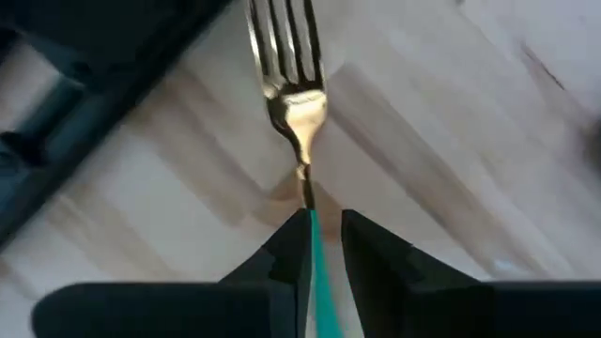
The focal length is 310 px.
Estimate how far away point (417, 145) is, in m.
0.128
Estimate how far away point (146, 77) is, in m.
0.124
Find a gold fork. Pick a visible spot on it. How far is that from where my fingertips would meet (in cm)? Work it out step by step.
Where the fingertips would meet: at (331, 225), depth ≈ 11.0 cm
Gold fork: at (293, 87), depth ≈ 11.9 cm
Forward = object depth − fingertip depth = 11.9 − 11.0 = 0.9 cm
Right of the fingertips ≈ -1.4 cm
Down from the fingertips ≈ -5.2 cm
Total distance = √(forward² + right² + down²) = √(0.9² + (-1.4)² + (-5.2)²) = 5.5 cm
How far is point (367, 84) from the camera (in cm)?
12.6
